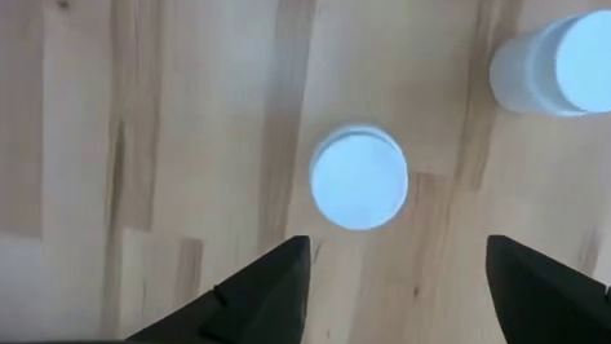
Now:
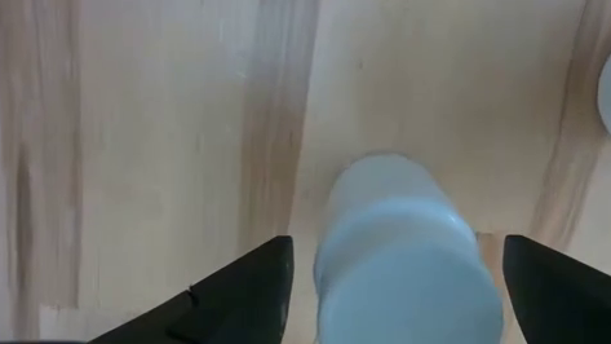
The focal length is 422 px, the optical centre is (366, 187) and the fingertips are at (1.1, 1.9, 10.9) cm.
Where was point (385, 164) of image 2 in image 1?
[356, 126]
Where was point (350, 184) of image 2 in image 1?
[332, 138]
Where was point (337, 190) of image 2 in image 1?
[324, 144]
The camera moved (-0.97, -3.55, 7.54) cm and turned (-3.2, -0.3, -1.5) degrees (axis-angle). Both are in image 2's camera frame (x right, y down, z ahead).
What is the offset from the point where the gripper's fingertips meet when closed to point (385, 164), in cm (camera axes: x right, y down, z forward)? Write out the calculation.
In image 1: (356, 126)
Lens distortion: small
Without the rotation = (356, 126) rotated by (3.2, 0.3, 1.5) degrees = (360, 102)
Disparity in y = 102 - 164 = -62 px
Pixels from centre = 102 - 187 = -85 px
Depth = (focal length * move down - pixels from centre * move ahead) / disparity = (422 * (-3.55) - (-85) * 7.54) / (-62) = (-1498.1 - (-640.9)) / (-62) = -857.2 / (-62) = 13.8 cm
Right of the camera = (x - centre x) * depth / focal length = (385 - 366) * 13.8 / 422 = 0.6 cm
Down from the camera = (y - centre y) * depth / focal length = (164 - 187) * 13.8 / 422 = -0.8 cm
Offset = (right, down, depth) - fingertips = (0.6, -0.8, 13.8) - (1.1, 1.9, 10.9) = (-0.5, -2.7, 2.9) cm
Would closing now pinch that exact spot? no
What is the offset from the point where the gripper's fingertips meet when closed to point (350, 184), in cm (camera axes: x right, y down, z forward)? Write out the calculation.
In image 1: (332, 138)
Lens distortion: small
Without the rotation = (332, 138) rotated by (3.2, 0.3, 1.5) degrees = (336, 113)
Disparity in y = 113 - 184 = -71 px
Pixels from centre = 113 - 187 = -74 px
Depth = (focal length * move down - pixels from centre * move ahead) / disparity = (422 * (-3.55) - (-74) * 7.54) / (-71) = (-1498.1 - (-557.96)) / (-71) = -940.14 / (-71) = 13.2 cm
Right of the camera = (x - centre x) * depth / focal length = (350 - 366) * 13.2 / 422 = -0.5 cm
Down from the camera = (y - centre y) * depth / focal length = (184 - 187) * 13.2 / 422 = -0.1 cm
Offset = (right, down, depth) - fingertips = (-0.5, -0.1, 13.2) - (1.1, 1.9, 10.9) = (-1.6, -2.0, 2.3) cm
Would closing now pinch that exact spot? no
